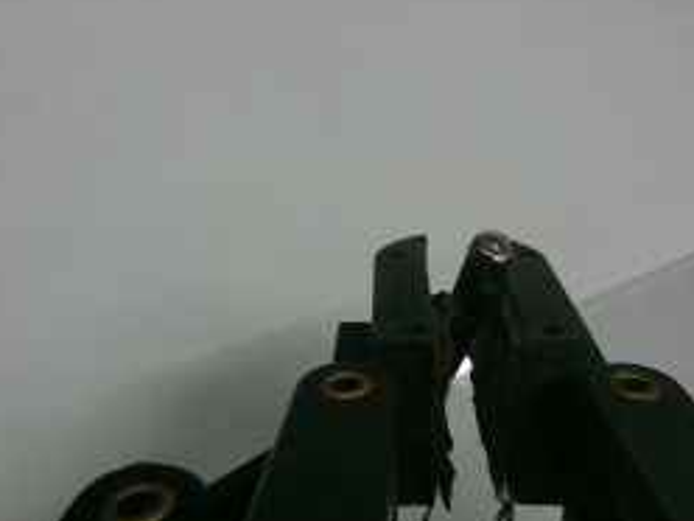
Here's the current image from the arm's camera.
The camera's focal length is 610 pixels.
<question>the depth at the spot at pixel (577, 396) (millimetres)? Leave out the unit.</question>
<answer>71</answer>
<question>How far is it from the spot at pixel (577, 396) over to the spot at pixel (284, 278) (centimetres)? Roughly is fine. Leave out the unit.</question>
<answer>10</answer>
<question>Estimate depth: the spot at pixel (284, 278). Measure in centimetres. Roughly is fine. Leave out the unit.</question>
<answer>16</answer>
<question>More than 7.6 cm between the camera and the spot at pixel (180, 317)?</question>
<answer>Yep</answer>
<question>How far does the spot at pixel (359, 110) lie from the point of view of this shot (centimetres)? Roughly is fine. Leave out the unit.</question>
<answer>21</answer>
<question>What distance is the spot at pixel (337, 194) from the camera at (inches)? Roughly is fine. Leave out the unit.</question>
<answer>7</answer>
